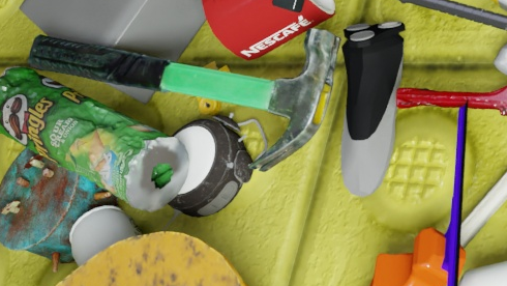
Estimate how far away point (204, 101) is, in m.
0.920
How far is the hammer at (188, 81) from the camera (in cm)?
87.5
